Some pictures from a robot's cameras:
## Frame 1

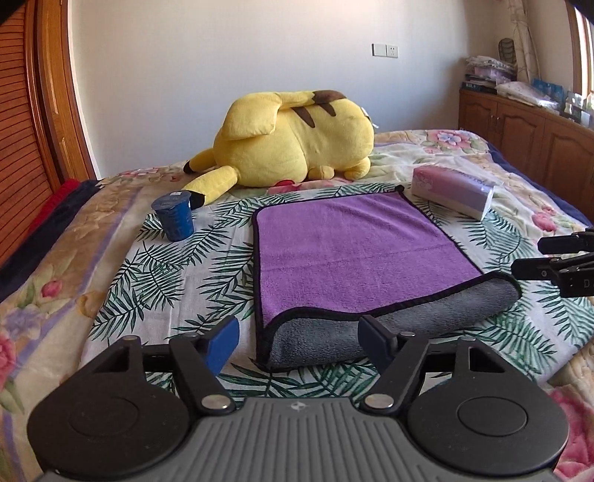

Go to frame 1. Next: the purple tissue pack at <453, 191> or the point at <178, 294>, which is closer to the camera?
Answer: The point at <178, 294>.
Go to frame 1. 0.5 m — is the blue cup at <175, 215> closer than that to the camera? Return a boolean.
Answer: True
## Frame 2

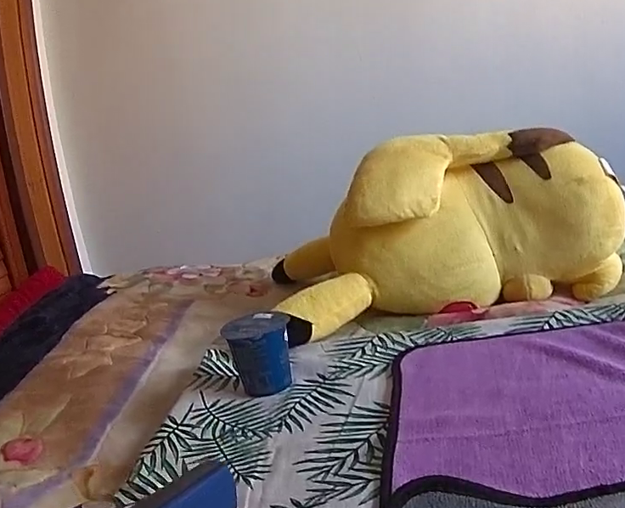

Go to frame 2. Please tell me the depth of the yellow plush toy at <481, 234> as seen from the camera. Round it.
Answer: About 0.74 m.
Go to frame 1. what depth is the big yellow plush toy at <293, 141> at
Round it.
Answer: About 0.56 m.
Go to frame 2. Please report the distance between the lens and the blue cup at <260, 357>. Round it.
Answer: About 0.57 m.
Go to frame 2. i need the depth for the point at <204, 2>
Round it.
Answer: About 1.71 m.
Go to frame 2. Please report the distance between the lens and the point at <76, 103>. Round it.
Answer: About 1.85 m.
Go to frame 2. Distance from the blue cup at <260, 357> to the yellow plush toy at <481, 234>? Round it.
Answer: About 0.32 m.
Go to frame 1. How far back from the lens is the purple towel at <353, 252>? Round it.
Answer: About 0.35 m.
